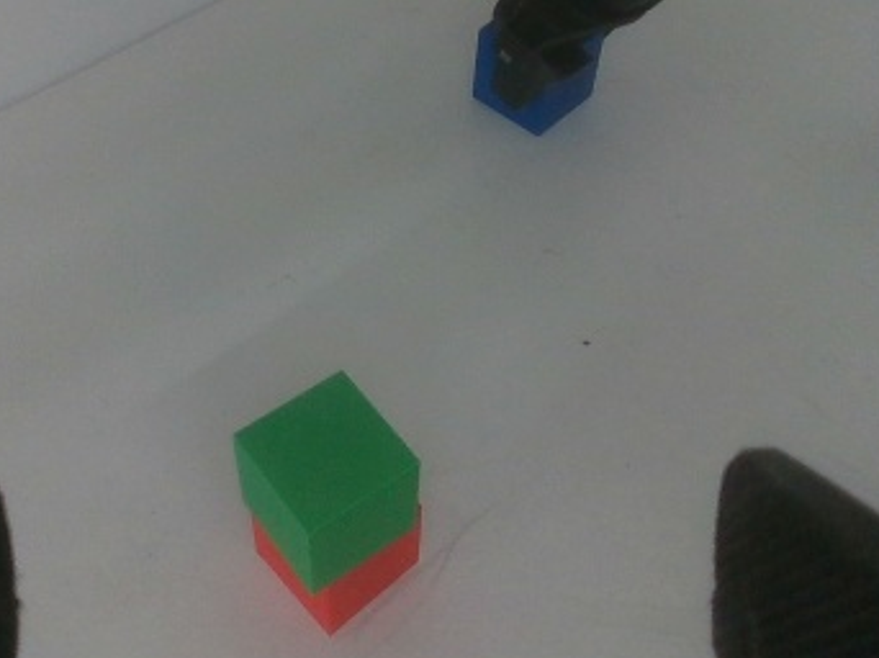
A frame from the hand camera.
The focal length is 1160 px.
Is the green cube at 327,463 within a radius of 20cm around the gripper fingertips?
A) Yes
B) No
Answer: B)
